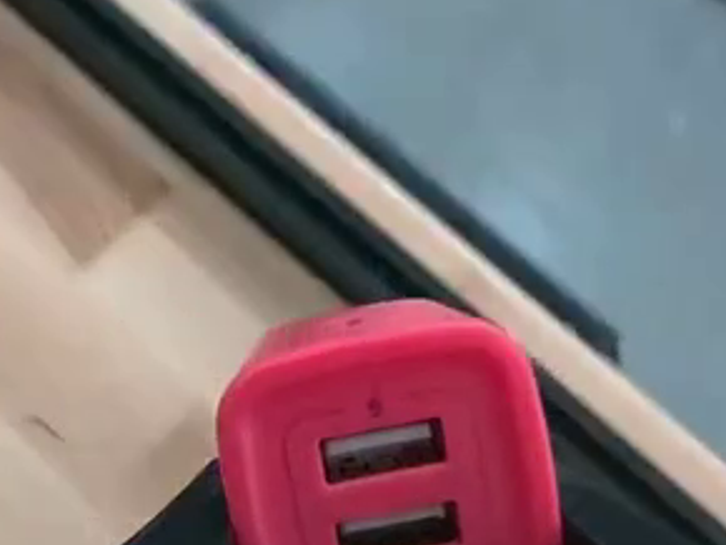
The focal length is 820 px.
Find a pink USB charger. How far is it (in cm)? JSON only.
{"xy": [384, 431], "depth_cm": 8.8}
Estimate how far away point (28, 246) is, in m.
0.257
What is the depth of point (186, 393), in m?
0.249
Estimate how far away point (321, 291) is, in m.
0.259
